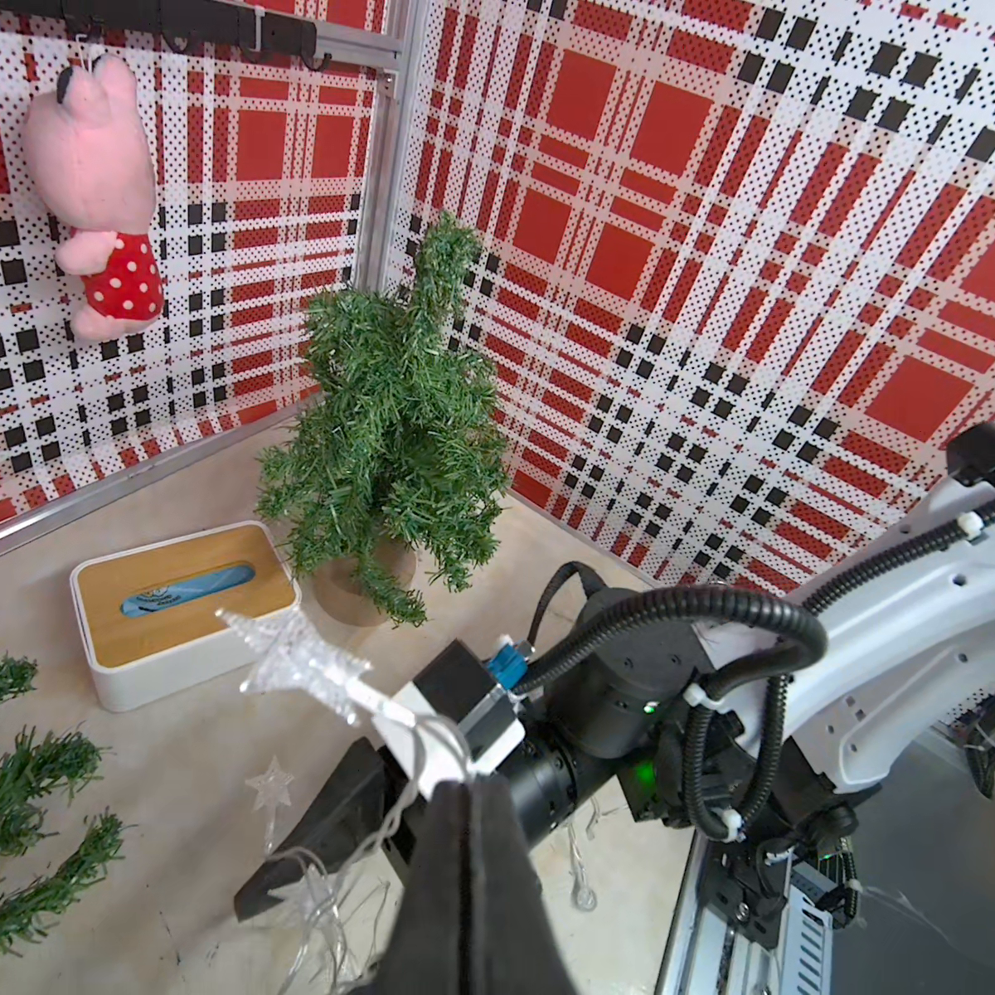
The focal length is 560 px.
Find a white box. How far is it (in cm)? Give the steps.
Location: (155, 640)
Edges: (171, 539), (207, 680)
Size in pixels = √((207 - 171)² + (680 - 539)²) = 146 px
Physical size ≈ 13.5 cm
Depth = focal length × physical size / size in pixels = 560 × 13.5 / 146 = 51.8 cm
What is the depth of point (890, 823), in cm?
60.8
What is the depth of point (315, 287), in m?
0.847
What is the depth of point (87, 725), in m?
0.478
